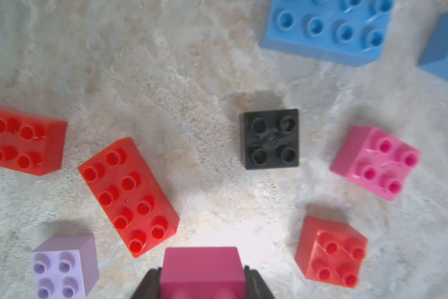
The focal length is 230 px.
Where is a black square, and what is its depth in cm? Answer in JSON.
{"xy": [271, 138], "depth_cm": 12.8}
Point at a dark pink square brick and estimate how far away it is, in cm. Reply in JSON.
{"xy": [202, 274], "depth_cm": 8.0}
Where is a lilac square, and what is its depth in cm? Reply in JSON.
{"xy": [64, 266], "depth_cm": 14.0}
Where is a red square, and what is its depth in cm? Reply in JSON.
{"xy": [331, 252], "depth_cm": 13.4}
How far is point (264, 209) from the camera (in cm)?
15.0
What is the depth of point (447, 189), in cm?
14.6
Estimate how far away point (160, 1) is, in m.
0.13
